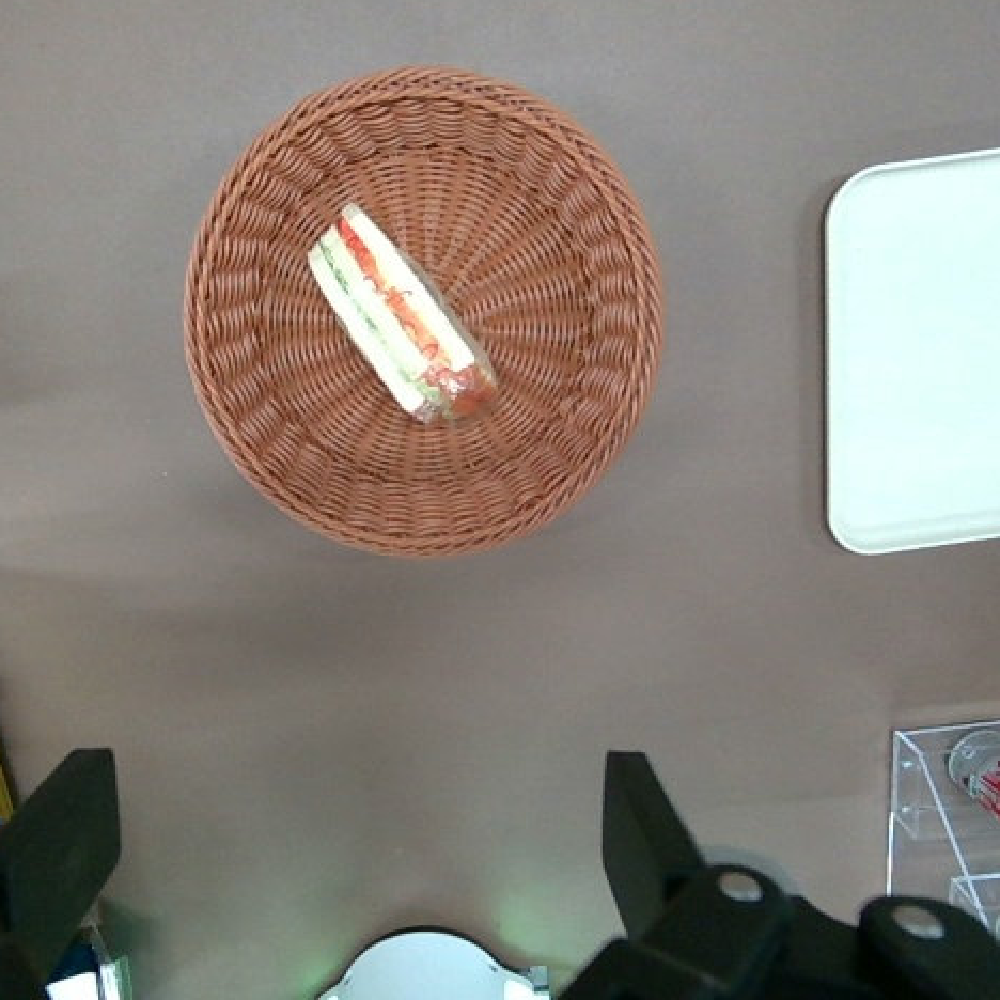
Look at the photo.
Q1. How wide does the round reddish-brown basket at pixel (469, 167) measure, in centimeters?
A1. 28.7 centimeters.

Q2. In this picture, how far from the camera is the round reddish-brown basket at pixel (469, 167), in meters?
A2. 0.517 meters.

